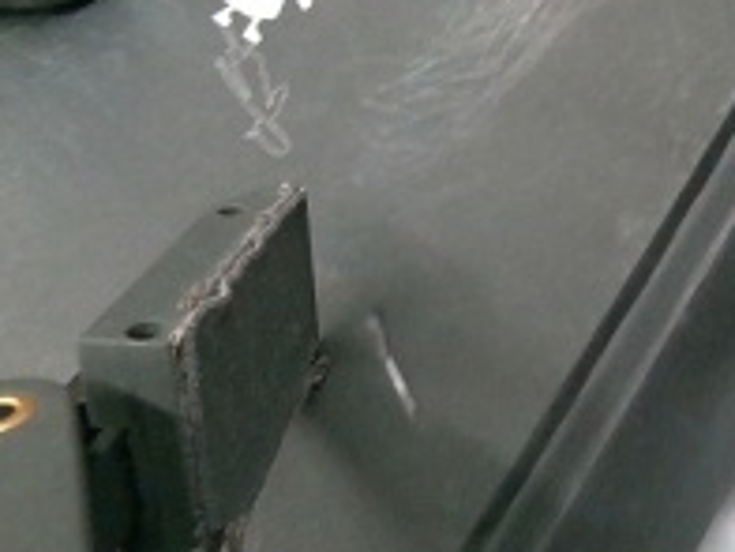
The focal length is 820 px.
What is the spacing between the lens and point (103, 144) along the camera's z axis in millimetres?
135

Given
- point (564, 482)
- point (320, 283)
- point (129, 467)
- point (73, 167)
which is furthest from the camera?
point (73, 167)

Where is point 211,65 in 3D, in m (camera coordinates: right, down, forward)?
(-0.023, -0.033, 0.131)

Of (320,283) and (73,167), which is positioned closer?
(320,283)

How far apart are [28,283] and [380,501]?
0.073 m

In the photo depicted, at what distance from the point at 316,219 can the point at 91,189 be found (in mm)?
39

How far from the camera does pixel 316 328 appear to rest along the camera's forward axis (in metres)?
0.097

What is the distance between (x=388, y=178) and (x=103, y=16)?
5.9 cm

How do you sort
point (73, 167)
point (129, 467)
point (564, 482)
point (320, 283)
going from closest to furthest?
1. point (129, 467)
2. point (564, 482)
3. point (320, 283)
4. point (73, 167)

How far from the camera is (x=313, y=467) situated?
9.4 centimetres

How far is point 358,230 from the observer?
11.4 centimetres

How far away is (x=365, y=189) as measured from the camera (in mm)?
115

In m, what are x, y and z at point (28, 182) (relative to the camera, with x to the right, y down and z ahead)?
(-0.052, -0.015, 0.139)

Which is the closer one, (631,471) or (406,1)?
(631,471)

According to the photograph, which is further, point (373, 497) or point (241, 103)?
point (241, 103)

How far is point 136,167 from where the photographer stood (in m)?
0.132

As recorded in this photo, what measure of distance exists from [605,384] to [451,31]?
0.055 meters

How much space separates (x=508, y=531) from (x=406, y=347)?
0.078 ft

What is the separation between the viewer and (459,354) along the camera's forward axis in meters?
0.103

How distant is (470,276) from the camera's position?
105 mm

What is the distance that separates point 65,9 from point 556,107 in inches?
3.36

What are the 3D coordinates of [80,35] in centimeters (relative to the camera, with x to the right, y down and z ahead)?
(-4.6, -3.9, 14.0)

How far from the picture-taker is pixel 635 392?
9.2 centimetres
